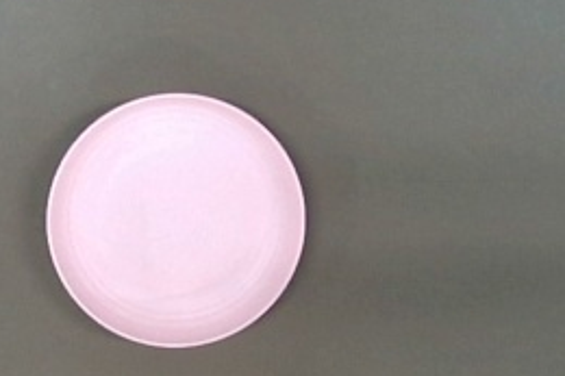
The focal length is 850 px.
Measure the width of the pink plate at column 179, row 209 from the image. Use centimeters. 19.8 centimeters
